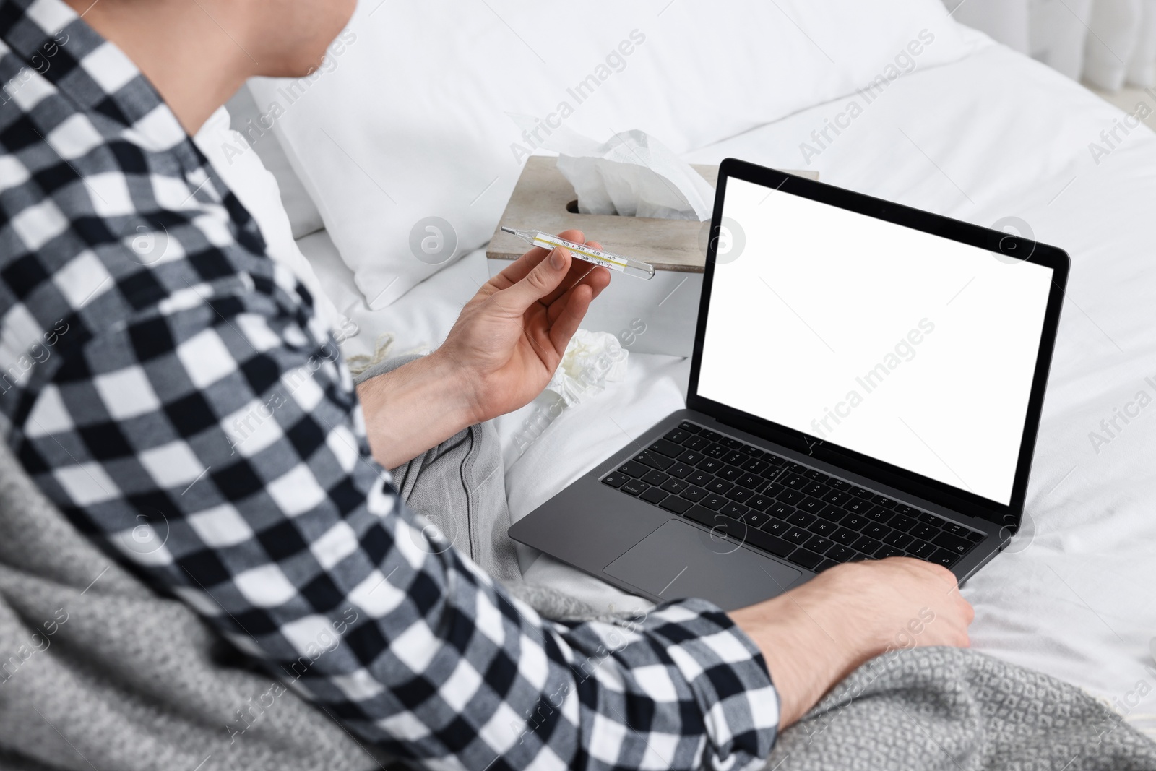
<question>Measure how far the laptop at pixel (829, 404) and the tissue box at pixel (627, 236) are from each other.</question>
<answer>About 0.247 meters.</answer>
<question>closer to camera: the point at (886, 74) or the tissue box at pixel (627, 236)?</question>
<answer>Going with the tissue box at pixel (627, 236).</answer>
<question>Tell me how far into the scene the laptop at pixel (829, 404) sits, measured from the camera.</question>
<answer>Approximately 1.073 meters.</answer>
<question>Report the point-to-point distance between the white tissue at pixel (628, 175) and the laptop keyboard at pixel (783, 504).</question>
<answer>I get 0.342 meters.</answer>
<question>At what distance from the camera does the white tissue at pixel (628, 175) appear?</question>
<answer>1.224 meters or so.</answer>
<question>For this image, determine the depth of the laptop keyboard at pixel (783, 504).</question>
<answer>Looks like 1.034 meters.</answer>
